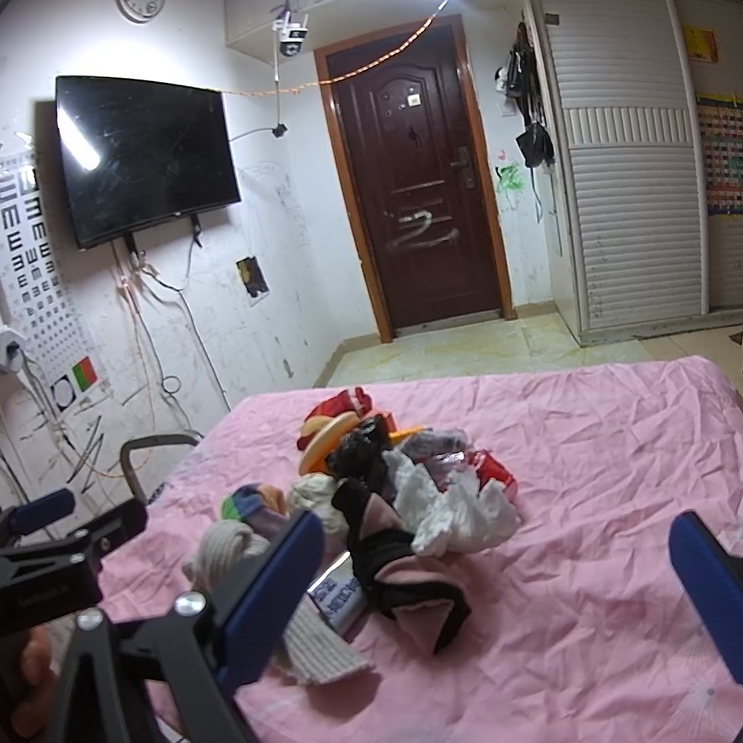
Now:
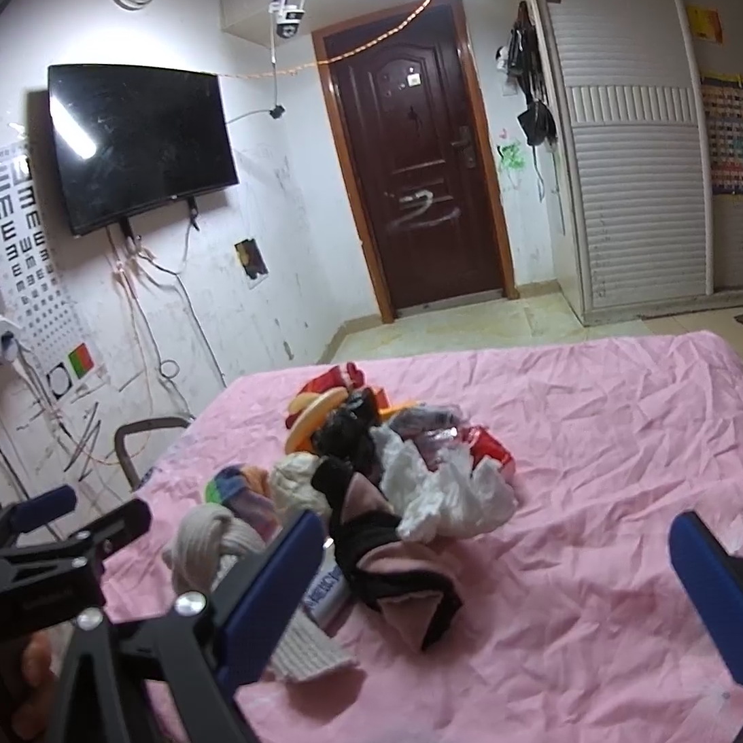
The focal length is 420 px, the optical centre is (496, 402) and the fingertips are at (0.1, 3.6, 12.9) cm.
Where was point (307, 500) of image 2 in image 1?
[324, 517]
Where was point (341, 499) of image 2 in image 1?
[359, 517]
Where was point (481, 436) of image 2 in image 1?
[486, 460]
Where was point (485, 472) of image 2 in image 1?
[491, 493]
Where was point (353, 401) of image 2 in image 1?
[366, 426]
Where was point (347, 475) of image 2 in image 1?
[365, 495]
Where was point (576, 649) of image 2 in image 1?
[574, 651]
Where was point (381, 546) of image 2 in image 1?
[397, 559]
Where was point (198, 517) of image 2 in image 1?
[220, 533]
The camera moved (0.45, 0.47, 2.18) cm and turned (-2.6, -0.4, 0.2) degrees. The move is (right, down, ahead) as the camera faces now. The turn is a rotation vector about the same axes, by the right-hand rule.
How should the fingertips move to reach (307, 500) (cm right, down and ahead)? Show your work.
In image 1: (324, 517)
Lens distortion: large, but it has little effect on this depth
With the camera's turn undone = (324, 517) rotated by (2.6, 0.4, -0.2) degrees = (330, 497)
Parallax in x = 330 − 307 = 23 px
Pixels from centre = 330 − 496 = -166 px
Depth = (focal length × move right − pixels from centre × move ahead) ÷ parallax = (420 × 0.45 − (-166) × 2.18) ÷ 23 = (189 − (-361.88)) ÷ 23 = 550.88 ÷ 23 = 24.0 cm
Right of the camera ≈ -11.9 cm
Down from the camera ≈ 6.2 cm
Offset = (right, down, depth) − fingertips = (-11.9, 6.2, 24.0) − (0.1, 3.6, 12.9) = (-12.0, 2.6, 11.1) cm
Between the fingers? no
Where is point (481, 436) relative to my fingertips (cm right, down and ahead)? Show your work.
In image 1: (486, 460)
Lens distortion: small
With the camera's turn undone = (486, 460) rotated by (2.6, 0.4, -0.2) degrees = (489, 441)
Parallax in x = 489 − 481 = 8 px, too small to triangulate
Estimated depth ≈ 25.3 cm
Right of the camera = (x − centre x) × depth ÷ focal length = (481 − 496) × 25.3 ÷ 420 = -0.9 cm
Down from the camera = (y − centre y) × depth ÷ focal length = (436 − 402) × 25.3 ÷ 420 = 2.0 cm
Offset = (right, down, depth) − fingertips = (-0.9, 2.0, 25.3) − (0.1, 3.6, 12.9) = (-1.0, -1.6, 12.4) cm
Between the fingers? no
